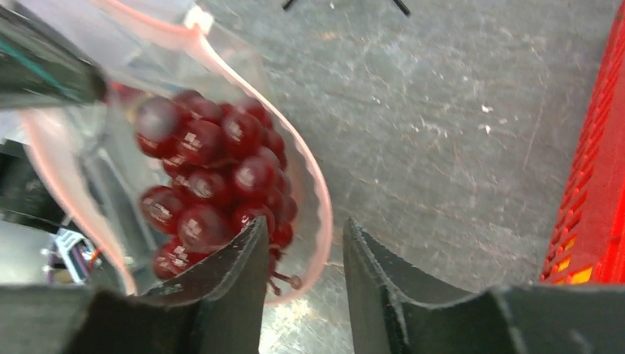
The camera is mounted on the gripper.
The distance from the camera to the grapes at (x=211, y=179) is 15.2 cm.
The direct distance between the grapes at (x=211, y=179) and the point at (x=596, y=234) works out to 19.1 cm.
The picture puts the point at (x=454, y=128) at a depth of 38.2 cm.
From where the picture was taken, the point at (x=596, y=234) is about 17.7 cm away.
